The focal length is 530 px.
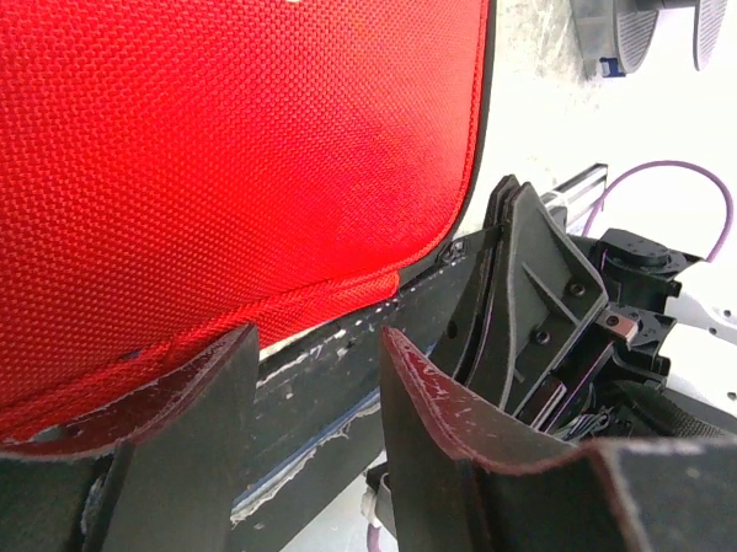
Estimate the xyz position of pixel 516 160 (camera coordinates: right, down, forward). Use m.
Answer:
(0.135, -0.107, 0.498)

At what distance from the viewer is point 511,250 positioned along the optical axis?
0.769ft

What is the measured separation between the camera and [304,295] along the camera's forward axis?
0.478ft

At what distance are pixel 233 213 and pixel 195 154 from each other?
0.017 meters

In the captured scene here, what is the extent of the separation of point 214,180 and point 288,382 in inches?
7.94

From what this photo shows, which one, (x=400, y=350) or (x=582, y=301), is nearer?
(x=400, y=350)

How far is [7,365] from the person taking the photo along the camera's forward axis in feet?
0.295

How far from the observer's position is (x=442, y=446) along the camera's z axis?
0.229 ft

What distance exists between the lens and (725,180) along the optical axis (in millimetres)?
682

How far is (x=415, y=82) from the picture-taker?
0.155 metres

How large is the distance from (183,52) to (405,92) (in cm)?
7.1

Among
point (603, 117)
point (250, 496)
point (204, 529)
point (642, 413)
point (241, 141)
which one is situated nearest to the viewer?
point (204, 529)

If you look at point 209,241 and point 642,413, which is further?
point 642,413

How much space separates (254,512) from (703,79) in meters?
0.701

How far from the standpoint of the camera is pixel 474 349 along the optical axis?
267 mm

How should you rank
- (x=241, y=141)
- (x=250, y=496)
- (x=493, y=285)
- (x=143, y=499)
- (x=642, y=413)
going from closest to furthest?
1. (x=143, y=499)
2. (x=241, y=141)
3. (x=493, y=285)
4. (x=250, y=496)
5. (x=642, y=413)

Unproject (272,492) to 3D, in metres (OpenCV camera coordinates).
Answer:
(-0.055, 0.123, 0.298)

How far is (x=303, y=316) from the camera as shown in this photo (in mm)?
148

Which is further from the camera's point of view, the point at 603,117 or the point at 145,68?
the point at 603,117

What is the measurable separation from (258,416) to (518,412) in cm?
13.3

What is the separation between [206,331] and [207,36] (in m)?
0.064

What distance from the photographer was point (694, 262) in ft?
1.511

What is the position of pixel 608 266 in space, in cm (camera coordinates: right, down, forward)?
(20.9, -0.9, 47.7)
